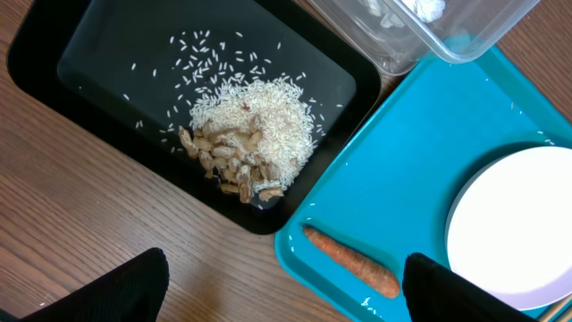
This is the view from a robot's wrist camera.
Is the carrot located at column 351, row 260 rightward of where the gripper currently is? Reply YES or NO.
YES
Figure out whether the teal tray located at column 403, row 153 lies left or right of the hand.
The answer is right.
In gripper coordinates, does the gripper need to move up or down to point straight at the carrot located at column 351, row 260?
In the gripper frame, pointing straight at the carrot located at column 351, row 260 requires the gripper to move down.
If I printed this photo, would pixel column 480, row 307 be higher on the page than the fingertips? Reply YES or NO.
NO.
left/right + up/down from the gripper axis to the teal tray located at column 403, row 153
It's 12 centimetres to the right and 5 centimetres down.
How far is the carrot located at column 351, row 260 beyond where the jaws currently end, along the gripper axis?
That'd be 16 centimetres.
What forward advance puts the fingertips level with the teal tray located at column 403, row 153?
Close to 21 centimetres.
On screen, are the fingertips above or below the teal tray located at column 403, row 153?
In the camera image, the fingertips are below the teal tray located at column 403, row 153.
